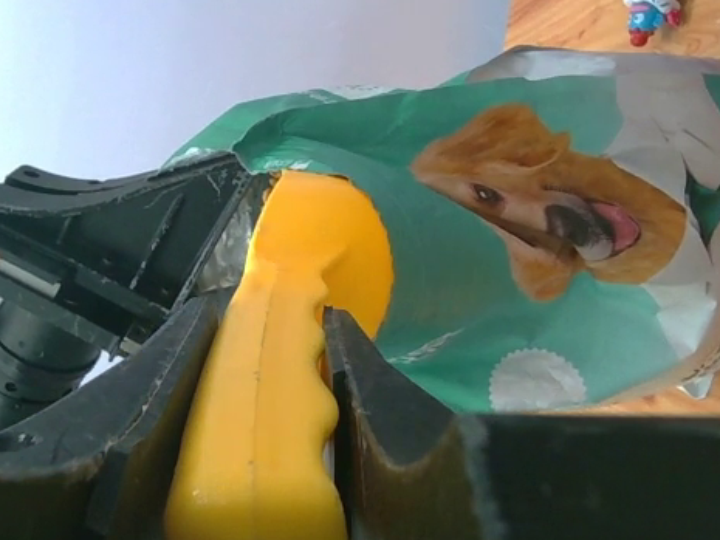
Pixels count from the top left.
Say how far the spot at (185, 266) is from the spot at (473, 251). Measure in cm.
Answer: 13.2 centimeters.
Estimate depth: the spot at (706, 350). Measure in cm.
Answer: 34.0 centimeters.
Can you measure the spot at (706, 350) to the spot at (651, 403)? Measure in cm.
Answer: 19.3 centimeters.
